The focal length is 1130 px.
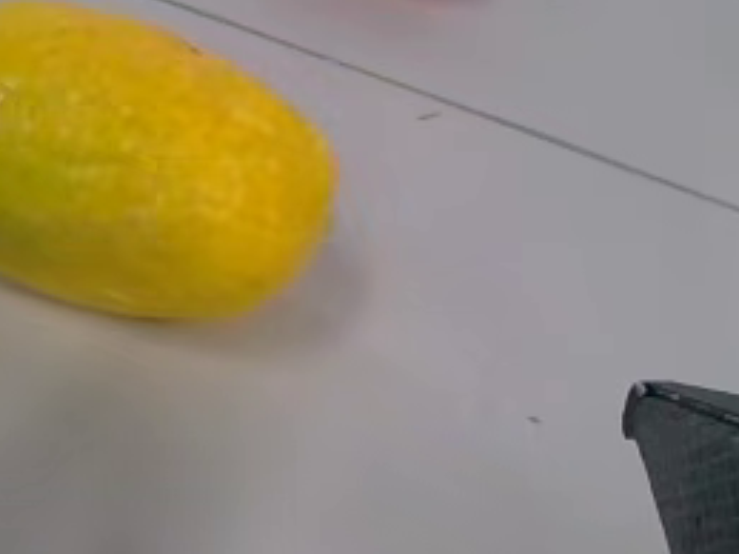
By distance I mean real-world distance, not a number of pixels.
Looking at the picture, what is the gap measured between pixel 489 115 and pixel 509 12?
0.062m

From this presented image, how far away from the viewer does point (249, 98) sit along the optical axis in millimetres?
192

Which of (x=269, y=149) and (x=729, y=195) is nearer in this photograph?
(x=269, y=149)

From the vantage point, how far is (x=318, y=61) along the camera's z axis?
0.940ft

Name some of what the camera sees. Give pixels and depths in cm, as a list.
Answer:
- lemon (106, 161): 17.4 cm

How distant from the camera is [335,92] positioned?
27.8 centimetres

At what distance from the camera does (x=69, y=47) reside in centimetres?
18.3

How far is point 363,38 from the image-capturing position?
30.3 cm

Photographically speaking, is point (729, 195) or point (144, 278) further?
point (729, 195)

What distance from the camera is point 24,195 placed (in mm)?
172

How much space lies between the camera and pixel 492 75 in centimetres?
31.0

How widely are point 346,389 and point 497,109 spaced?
0.118 m

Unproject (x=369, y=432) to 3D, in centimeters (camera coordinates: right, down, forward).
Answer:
(0.0, 2.7, 19.6)

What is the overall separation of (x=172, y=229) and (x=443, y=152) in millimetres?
108

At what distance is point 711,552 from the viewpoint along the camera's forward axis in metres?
0.094

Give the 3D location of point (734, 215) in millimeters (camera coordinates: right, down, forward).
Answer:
(84, -14, 292)
